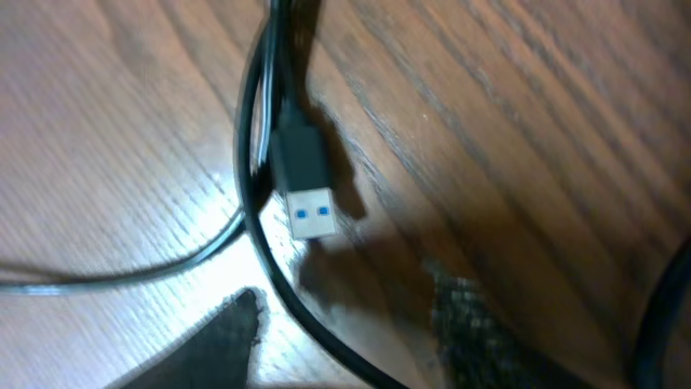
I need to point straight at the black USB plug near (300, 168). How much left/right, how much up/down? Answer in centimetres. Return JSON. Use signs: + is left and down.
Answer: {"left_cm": 1.1, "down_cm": -3.8}
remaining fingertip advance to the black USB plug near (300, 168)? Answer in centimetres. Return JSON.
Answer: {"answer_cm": 1.6}
